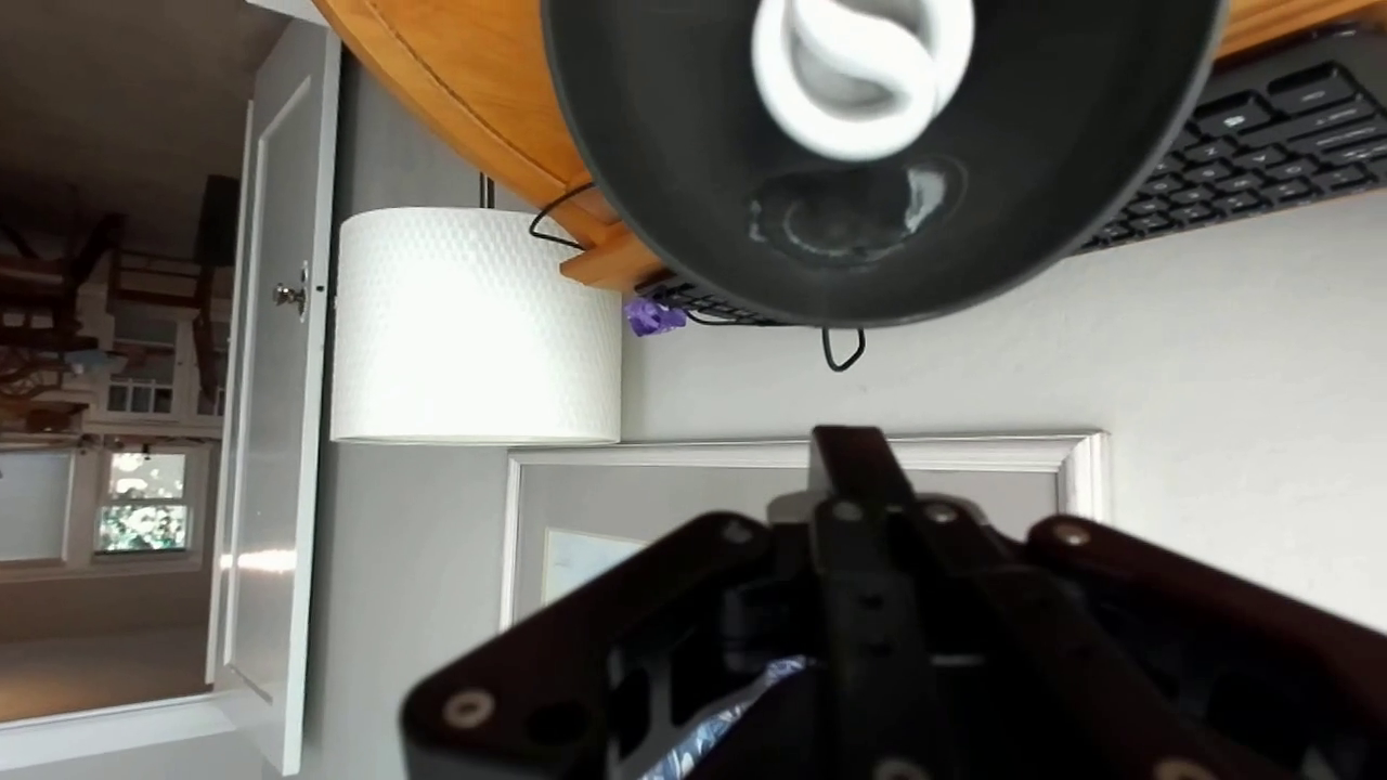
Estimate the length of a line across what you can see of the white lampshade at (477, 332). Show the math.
Physical span ≈ 23.7 cm
Edge pixels: (475, 443), (481, 208)
Span in the image = √((481 - 475)² + (443 - 208)²) = 235 px
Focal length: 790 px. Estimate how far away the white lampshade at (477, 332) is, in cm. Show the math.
Distance from the camera = focal length · physical span / span in the image = 790 · 23.7 / 235 = 79.7 cm
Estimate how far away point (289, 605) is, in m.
1.96
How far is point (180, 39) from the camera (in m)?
2.64
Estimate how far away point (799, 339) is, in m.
0.78
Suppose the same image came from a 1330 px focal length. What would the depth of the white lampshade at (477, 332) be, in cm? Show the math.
Distance from the camera = focal length · physical span / span in the image = 1330 · 23.7 / 235 = 134.1 cm
